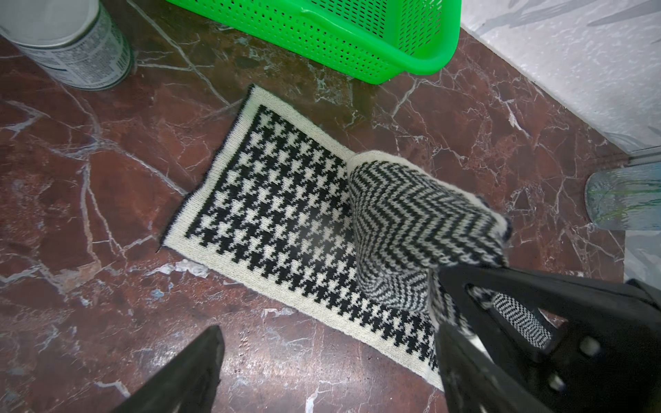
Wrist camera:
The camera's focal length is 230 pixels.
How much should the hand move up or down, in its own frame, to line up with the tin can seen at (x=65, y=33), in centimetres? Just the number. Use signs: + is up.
12
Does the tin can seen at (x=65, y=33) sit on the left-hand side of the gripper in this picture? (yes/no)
yes
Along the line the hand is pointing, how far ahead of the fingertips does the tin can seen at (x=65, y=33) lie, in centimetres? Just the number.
15
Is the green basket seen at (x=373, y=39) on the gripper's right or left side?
right
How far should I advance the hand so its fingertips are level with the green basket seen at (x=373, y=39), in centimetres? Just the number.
21
